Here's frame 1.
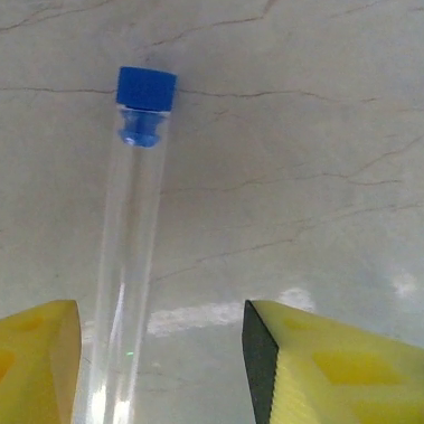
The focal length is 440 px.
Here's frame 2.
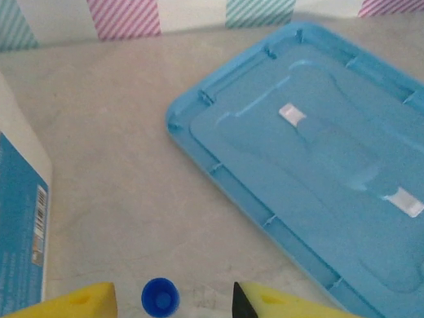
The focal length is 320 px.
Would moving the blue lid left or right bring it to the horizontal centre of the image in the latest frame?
left
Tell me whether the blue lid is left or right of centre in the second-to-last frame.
left
